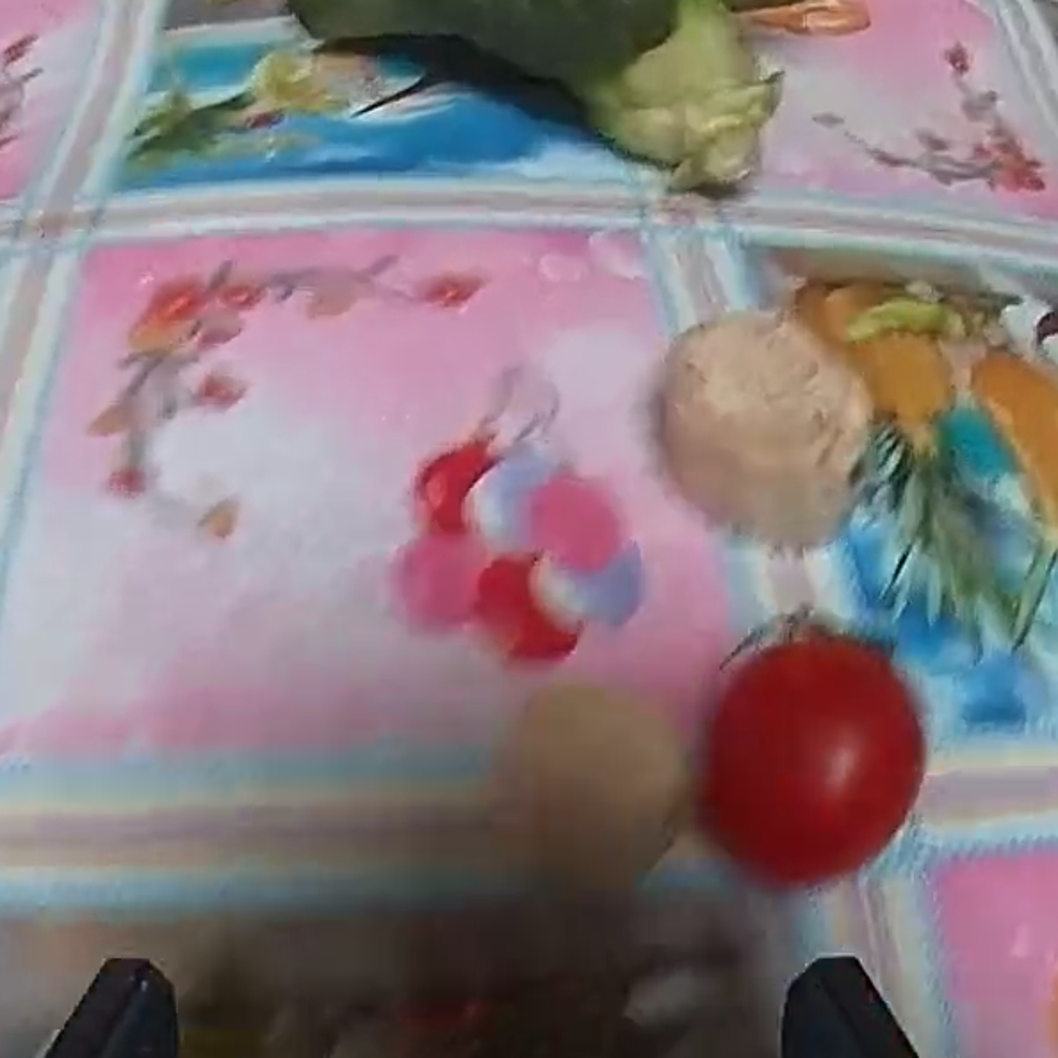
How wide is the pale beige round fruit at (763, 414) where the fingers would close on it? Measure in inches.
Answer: I'd say 1.3 in.
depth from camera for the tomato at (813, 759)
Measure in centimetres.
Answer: About 13.4 cm.
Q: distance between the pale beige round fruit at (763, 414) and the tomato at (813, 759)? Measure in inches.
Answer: Straight line: 2.3 in.
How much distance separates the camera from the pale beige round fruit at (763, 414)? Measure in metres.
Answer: The camera is 0.163 m from the pale beige round fruit at (763, 414).
